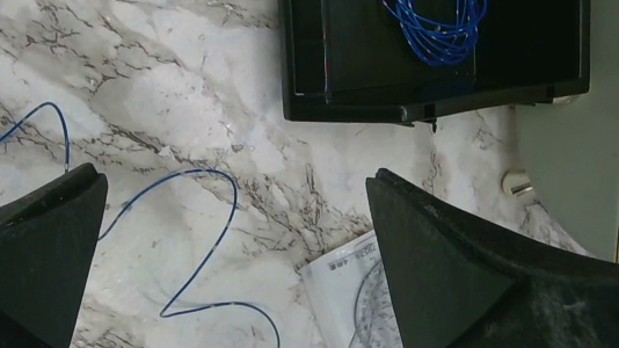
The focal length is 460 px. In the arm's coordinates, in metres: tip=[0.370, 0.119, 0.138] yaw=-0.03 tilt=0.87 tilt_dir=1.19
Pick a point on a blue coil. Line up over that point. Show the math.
Blue coil: pixel (439, 44)
Where the gripper would land: (165, 141)
Offset right in the picture: about 0.187 m
Offset up in the picture: about 0.058 m
Picture right, in the arm's axes = (cos(yaw), sin(yaw)) = (cos(-0.03), sin(-0.03)) = (1.000, -0.030)
Picture up, in the arm's axes = (-sin(yaw), cos(yaw)) = (0.030, 1.000)
Move = offset right * picture right + offset up * picture up = 0.187 * (1.000, -0.030) + 0.058 * (0.030, 1.000) = (0.189, 0.052) m
Target = tip + move = (0.370, 0.119) + (0.189, 0.052) = (0.559, 0.171) m
Length of the move = sqrt(0.189^2 + 0.052^2) = 0.196 m
Lined up already (within 0.02 m)? 0.196 >= 0.02, so no
